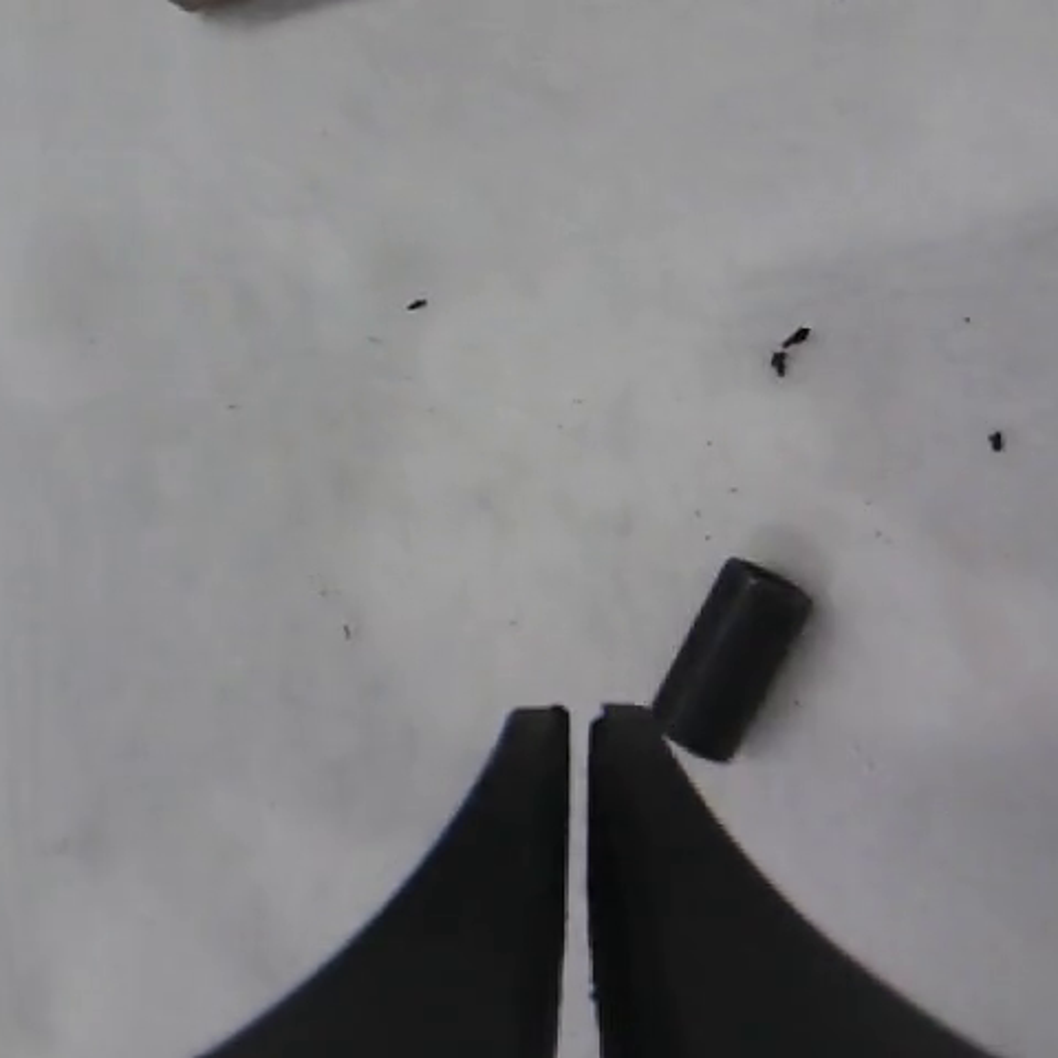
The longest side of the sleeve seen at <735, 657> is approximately 3.5 cm.
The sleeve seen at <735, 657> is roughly 1.8 cm across.
